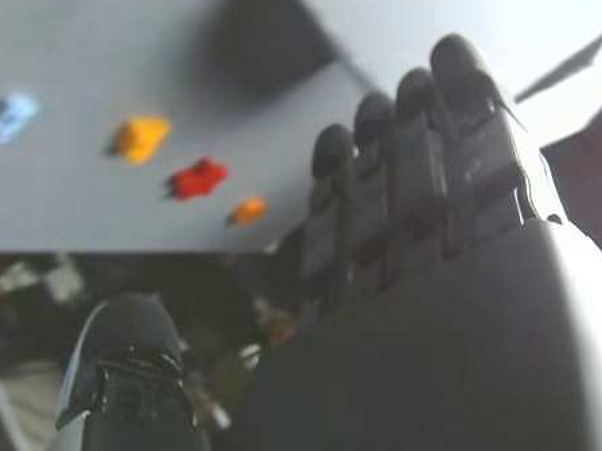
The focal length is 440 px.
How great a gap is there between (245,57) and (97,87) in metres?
0.11

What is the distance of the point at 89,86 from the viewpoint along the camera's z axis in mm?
306

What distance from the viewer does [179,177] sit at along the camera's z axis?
47.3cm

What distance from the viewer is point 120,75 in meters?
0.31

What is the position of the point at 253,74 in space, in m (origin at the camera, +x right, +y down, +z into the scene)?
(-0.041, -0.131, 0.387)

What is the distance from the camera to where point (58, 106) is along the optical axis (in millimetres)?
308

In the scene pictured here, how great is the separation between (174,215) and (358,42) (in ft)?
1.23

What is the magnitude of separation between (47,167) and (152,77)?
4.32 inches

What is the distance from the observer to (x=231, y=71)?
37.1 centimetres

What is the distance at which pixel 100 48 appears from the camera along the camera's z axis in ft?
0.93

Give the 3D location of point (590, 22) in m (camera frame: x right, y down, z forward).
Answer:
(0.141, -0.099, 0.201)

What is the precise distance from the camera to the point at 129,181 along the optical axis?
43.7 centimetres

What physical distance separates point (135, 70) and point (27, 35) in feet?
0.24

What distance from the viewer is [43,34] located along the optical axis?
25.6 cm

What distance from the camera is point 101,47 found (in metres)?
0.28

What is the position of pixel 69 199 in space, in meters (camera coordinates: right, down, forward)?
(-0.203, -0.023, 0.412)

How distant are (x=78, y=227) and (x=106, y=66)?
21.6cm
